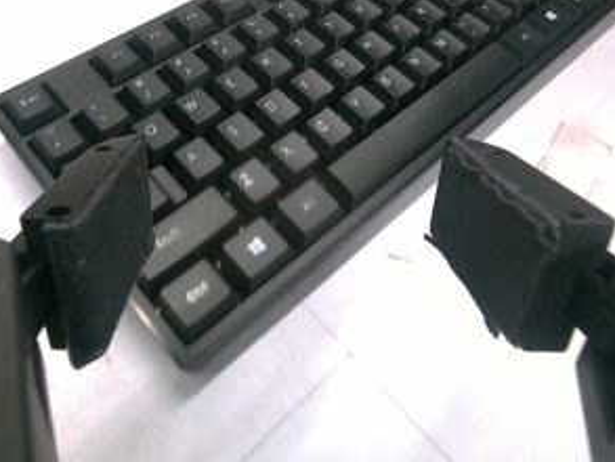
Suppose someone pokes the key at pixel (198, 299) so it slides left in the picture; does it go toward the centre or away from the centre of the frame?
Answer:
away from the centre
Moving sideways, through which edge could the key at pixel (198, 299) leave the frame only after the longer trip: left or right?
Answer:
right
